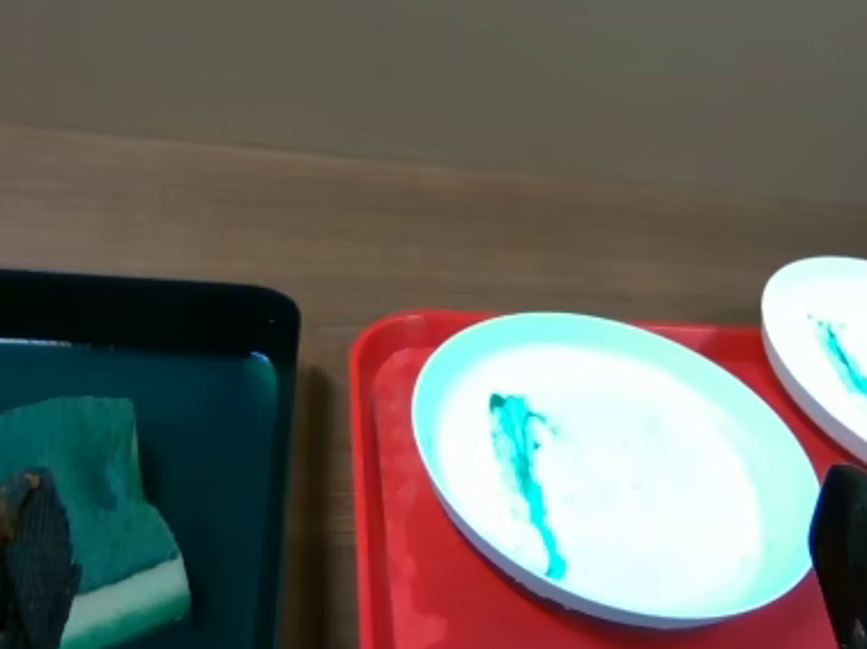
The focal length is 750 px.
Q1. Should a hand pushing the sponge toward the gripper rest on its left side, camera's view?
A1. yes

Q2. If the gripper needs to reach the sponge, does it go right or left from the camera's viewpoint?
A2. left

